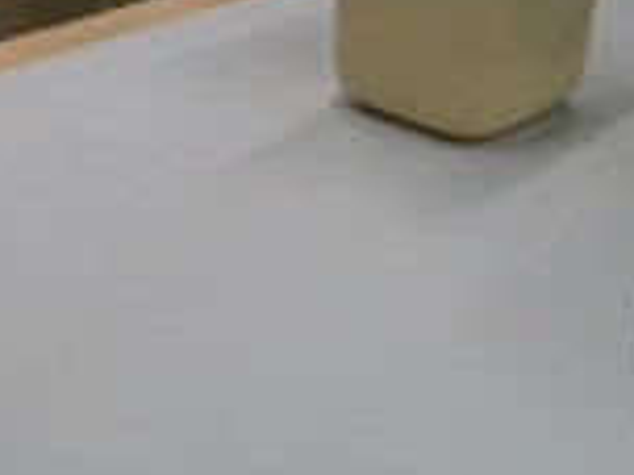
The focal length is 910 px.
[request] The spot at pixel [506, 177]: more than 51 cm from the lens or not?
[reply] no
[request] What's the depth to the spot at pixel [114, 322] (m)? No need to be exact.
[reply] 0.26
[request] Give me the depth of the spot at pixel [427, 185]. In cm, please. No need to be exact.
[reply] 34
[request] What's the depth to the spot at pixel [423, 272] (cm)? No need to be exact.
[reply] 29
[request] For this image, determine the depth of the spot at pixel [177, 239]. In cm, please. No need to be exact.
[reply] 30
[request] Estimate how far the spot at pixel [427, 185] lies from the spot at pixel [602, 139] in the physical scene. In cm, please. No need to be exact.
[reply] 8
